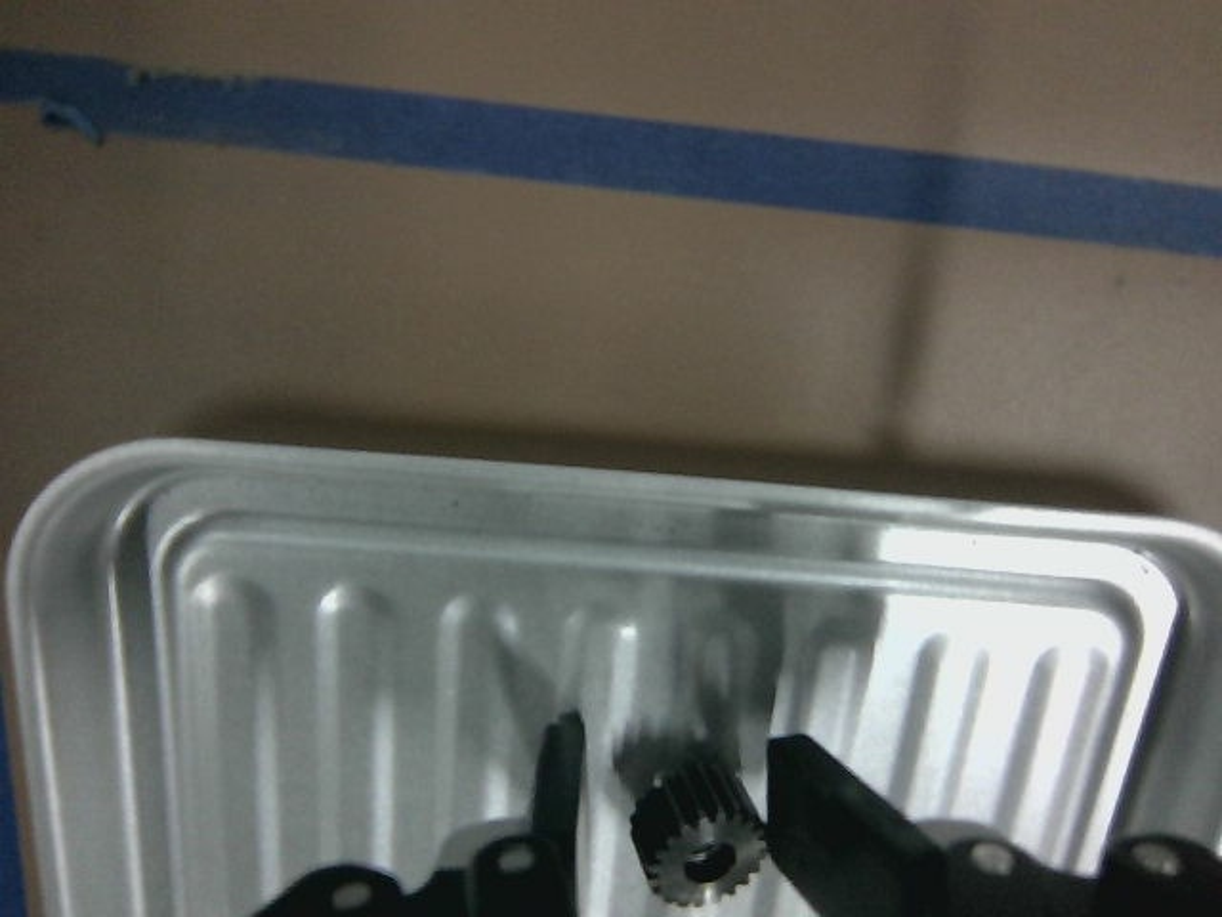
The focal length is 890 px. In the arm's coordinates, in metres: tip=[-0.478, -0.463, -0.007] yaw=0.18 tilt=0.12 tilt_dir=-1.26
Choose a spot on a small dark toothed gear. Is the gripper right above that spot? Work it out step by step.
Small dark toothed gear: pixel (697, 830)
Where the gripper would land: (680, 778)
Gap right in the picture ≈ -0.001 m
Gap up in the picture ≈ 0.014 m (measured parallel to the ground, though from here the point appears below the landing spot)
Picture right, in the arm's axes = (cos(yaw), sin(yaw)) = (cos(0.18), sin(0.18)) = (0.984, 0.179)
Picture up, in the arm's axes = (-sin(yaw), cos(yaw)) = (-0.179, 0.984)
Move = gap right × picture right + gap up × picture up = -0.001 × (0.984, 0.179) + 0.014 × (-0.179, 0.984) = (-0.003, 0.014) m
Goal = tip + move = (-0.478, -0.463) + (-0.003, 0.014) = (-0.481, -0.449) m
Distance to move = √((-0.003)² + 0.014²) = 0.014 m
Lined up (within 0.02 m)? 0.014 < 0.02, so yes
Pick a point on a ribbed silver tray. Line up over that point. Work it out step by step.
Ribbed silver tray: pixel (291, 660)
Where the gripper would land: (680, 778)
Gap right in the picture ≈ -0.064 m
Gap up in the picture ≈ 0.030 m
Picture right, in the arm's axes = (cos(yaw), sin(yaw)) = (cos(0.18), sin(0.18)) = (0.984, 0.179)
Picture up, in the arm's axes = (-sin(yaw), cos(yaw)) = (-0.179, 0.984)
Move = gap right × picture right + gap up × picture up = -0.064 × (0.984, 0.179) + 0.030 × (-0.179, 0.984) = (-0.068, 0.018) m
Goal = tip + move = (-0.478, -0.463) + (-0.068, 0.018) = (-0.546, -0.445) m
Distance to move = √((-0.068)² + 0.018²) = 0.070 m
Lined up already (within 0.02 m)? 0.070 ≥ 0.02, so no
